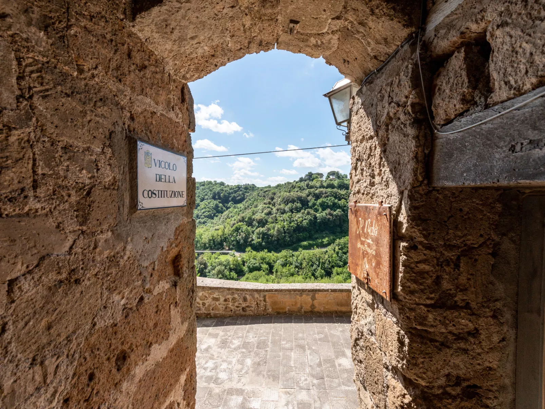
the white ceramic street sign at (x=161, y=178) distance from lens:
196.6 cm.
